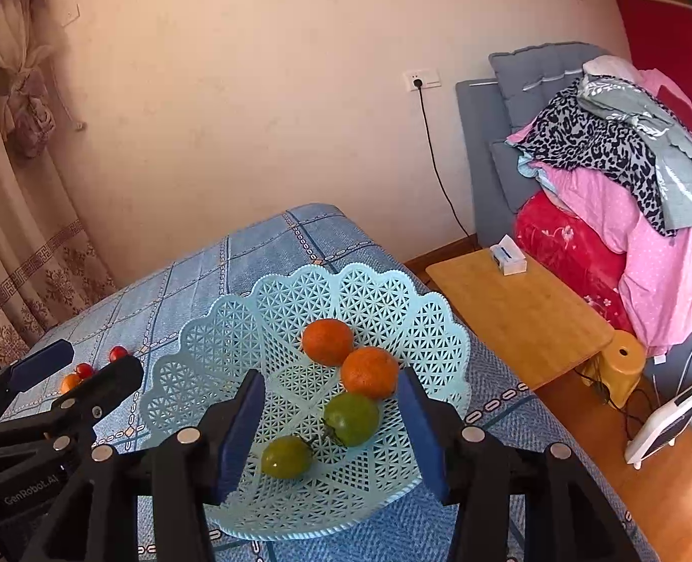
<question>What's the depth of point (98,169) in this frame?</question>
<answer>Its depth is about 86.7 centimetres.</answer>
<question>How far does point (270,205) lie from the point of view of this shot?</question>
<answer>Roughly 119.3 centimetres from the viewpoint.</answer>
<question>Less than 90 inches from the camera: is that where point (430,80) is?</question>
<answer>Yes.</answer>
